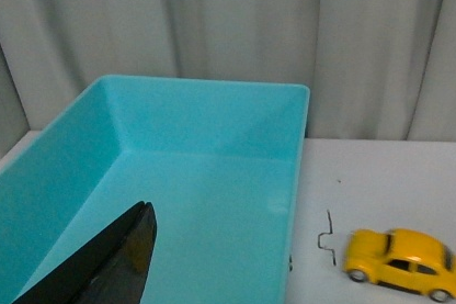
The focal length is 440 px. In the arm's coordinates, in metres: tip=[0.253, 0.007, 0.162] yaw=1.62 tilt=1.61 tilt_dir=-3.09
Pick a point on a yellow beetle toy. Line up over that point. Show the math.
Yellow beetle toy: at (406, 262)
Where the gripper would land: below the image
Error right in the image ≈ 0.099 m
Error up in the image ≈ 0.189 m
Image right, in the arm's axes = (cos(yaw), sin(yaw)) = (cos(1.62), sin(1.62)) = (-0.049, 0.999)
Image up, in the arm's axes = (-sin(yaw), cos(yaw)) = (-0.999, -0.049)
Move = error right × image right + error up × image up = 0.099 × (-0.049, 0.999) + 0.189 × (-0.999, -0.049) = (-0.194, 0.090) m
Goal = tip + move = (0.253, 0.007) + (-0.194, 0.090) = (0.059, 0.097) m
Length of the move = √((-0.194)² + 0.090²) = 0.214 m
Lined up before moving (within 0.02 m)? 0.214 ≥ 0.02, so no
